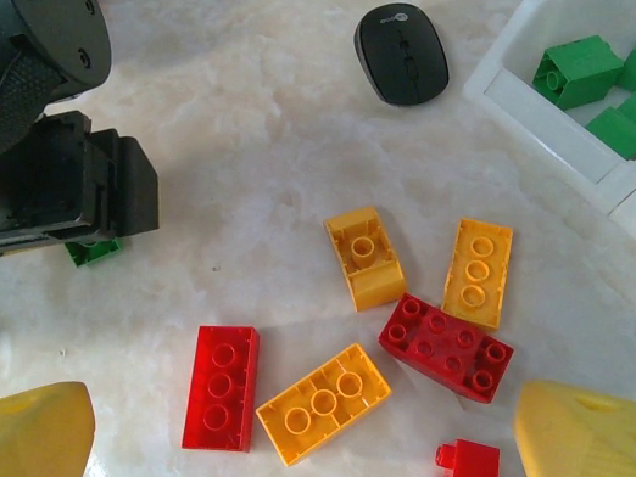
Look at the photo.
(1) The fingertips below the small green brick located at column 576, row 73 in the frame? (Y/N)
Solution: Y
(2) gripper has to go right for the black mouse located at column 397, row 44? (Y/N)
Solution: Y
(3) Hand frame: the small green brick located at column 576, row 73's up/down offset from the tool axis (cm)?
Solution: up: 2.7 cm
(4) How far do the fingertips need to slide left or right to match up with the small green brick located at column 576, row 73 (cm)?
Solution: right: 17.9 cm
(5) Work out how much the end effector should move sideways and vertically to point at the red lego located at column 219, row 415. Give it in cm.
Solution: left: 4.3 cm, down: 12.5 cm
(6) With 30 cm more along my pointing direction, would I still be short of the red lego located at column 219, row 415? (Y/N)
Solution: N
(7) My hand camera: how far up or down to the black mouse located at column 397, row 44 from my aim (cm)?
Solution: up: 4.0 cm
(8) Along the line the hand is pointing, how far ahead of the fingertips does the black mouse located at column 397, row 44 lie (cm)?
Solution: 30.2 cm
